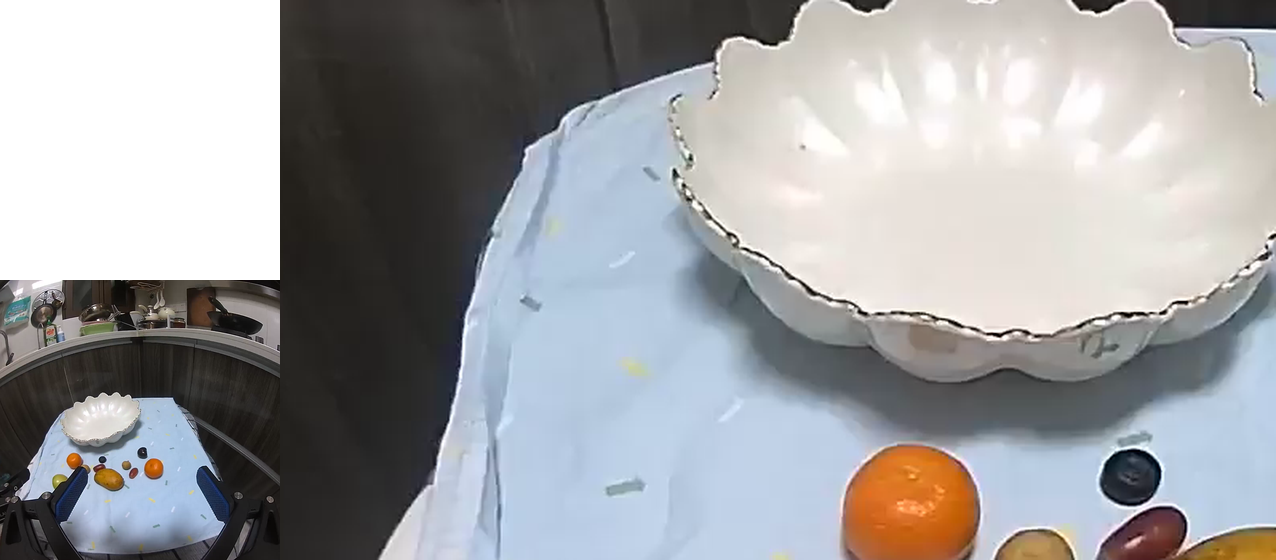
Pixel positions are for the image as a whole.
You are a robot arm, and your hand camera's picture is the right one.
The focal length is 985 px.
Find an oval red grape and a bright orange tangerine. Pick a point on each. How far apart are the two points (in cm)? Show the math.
Oval red grape: at (1141, 539), depth ≈ 31.2 cm
Bright orange tangerine: at (909, 511), depth ≈ 30.6 cm
Offset across the image ≈ 7.8 cm
Depth offset = 31.2 - 30.6 = 0.6 cm
Total distance = √(offset across the image² + depth offset²) = √(7.8² + 0.6²) = 7.8 cm
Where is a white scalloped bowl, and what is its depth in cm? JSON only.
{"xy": [992, 178], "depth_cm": 48.8}
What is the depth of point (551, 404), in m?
0.381
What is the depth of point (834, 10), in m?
0.504
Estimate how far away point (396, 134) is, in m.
0.547
